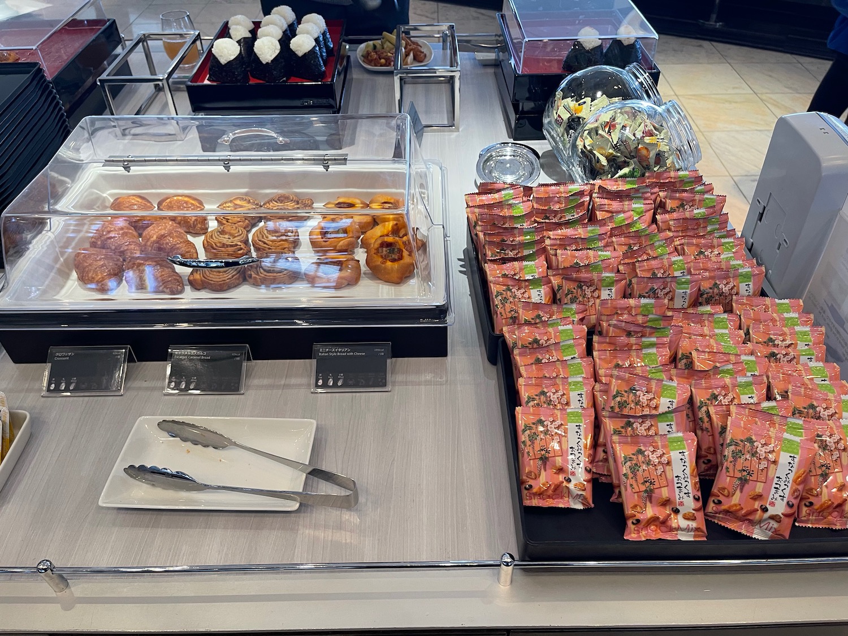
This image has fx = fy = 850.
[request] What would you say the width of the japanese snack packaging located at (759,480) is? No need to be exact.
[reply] 7 cm
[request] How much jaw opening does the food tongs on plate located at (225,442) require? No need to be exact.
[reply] 4 cm
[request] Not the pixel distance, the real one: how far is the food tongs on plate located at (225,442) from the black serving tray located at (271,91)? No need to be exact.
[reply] 65 cm
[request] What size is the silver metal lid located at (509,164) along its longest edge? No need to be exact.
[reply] 9 cm
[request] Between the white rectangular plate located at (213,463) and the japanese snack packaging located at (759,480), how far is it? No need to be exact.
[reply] 51 cm
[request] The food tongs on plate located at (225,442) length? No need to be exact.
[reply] 22 cm
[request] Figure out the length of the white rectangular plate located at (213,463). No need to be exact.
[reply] 20 cm
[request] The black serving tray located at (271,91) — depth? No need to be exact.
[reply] 129 cm
